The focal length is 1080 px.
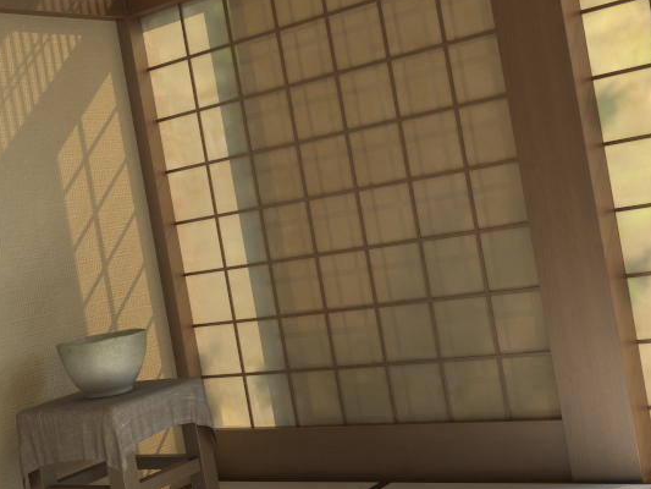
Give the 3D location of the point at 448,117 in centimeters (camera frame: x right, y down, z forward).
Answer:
(49, -50, 435)

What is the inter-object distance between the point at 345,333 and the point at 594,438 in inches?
45.3

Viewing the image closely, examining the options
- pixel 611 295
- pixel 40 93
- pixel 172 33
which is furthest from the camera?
pixel 172 33

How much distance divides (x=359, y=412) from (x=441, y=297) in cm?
67

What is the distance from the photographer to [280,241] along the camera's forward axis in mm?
4855

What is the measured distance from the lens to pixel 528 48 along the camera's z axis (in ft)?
13.3

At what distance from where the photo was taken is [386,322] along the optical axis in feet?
15.1

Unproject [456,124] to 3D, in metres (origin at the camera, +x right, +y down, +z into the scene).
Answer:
(0.51, -0.48, 4.34)

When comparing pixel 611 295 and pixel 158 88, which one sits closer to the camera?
pixel 611 295

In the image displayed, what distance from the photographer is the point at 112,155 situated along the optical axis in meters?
4.96

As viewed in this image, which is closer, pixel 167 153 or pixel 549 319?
pixel 549 319

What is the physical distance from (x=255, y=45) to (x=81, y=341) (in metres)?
1.52

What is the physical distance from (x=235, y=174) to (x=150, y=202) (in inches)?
18.3

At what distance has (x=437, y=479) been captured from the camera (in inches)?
177

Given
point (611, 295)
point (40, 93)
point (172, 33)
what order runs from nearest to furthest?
1. point (611, 295)
2. point (40, 93)
3. point (172, 33)

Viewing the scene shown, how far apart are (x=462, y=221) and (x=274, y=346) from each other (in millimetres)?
1107

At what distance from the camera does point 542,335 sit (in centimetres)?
425

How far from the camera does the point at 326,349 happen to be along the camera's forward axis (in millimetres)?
4787

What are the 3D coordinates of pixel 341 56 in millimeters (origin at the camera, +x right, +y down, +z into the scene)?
(65, -790, 4580)

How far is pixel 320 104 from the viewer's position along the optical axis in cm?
466

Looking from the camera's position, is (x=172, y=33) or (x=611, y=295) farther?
(x=172, y=33)

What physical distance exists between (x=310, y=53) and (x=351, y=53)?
0.20 m

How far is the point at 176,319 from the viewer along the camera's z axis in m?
5.11
